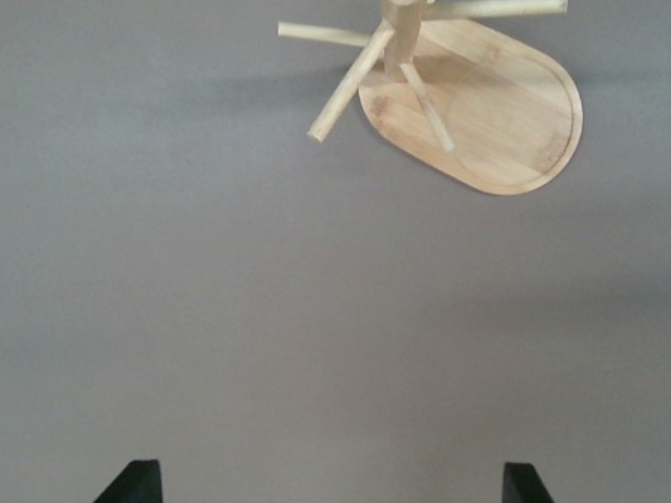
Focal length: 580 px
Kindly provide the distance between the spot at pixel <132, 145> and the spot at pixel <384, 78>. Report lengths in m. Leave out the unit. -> 0.257
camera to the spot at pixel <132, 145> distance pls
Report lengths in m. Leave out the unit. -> 0.590
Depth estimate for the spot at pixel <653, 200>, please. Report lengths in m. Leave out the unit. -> 0.552
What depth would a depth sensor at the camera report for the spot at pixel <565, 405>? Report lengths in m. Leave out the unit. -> 0.592
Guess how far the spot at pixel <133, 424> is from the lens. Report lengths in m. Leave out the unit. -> 0.638
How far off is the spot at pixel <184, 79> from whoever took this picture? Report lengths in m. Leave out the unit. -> 0.575
